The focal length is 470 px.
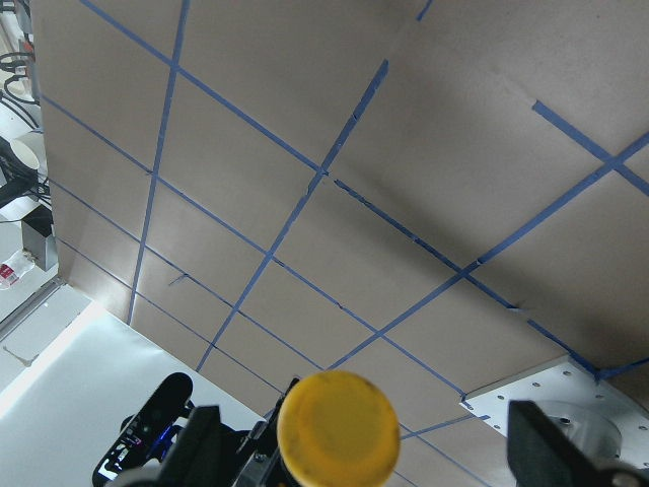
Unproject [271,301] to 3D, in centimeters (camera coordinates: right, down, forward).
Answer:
(-10.9, 11.5, 93.0)

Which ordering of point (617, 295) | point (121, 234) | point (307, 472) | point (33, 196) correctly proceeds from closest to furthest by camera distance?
point (307, 472)
point (617, 295)
point (121, 234)
point (33, 196)

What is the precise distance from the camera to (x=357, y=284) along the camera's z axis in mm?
774

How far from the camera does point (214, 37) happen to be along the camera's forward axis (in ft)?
1.869

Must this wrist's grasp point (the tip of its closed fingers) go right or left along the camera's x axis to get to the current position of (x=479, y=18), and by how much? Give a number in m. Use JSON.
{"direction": "right", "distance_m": 0.127}

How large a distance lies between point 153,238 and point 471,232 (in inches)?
25.72

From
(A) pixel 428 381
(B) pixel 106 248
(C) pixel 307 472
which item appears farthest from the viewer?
(B) pixel 106 248

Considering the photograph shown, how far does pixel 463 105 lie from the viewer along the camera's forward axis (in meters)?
0.490

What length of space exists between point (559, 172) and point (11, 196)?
1221mm

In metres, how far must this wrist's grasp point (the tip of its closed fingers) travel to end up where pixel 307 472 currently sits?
0.029

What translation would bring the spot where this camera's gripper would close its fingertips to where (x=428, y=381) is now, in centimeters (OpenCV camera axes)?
(17.7, 19.9, 71.6)

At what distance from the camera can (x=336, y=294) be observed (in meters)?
0.817

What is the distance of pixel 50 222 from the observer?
4.129ft

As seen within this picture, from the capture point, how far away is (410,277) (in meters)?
0.704

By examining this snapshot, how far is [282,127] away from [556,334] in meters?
0.468

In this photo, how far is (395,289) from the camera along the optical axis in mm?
738

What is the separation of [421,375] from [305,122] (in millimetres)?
525

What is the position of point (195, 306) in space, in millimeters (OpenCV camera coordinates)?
(-306, 147, 1097)

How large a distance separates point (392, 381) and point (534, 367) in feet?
0.980

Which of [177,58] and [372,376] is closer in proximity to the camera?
[177,58]

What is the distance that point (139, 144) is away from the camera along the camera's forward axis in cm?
77.6

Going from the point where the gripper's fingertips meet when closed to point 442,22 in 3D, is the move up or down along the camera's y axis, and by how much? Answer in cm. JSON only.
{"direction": "up", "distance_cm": 26.7}

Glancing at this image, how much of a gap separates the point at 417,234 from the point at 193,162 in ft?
1.213

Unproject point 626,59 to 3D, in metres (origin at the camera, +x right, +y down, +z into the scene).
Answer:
(0.256, -0.157, 0.400)

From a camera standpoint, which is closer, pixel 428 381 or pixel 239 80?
pixel 239 80

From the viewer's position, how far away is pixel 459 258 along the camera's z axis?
636mm

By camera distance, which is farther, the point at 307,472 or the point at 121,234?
the point at 121,234
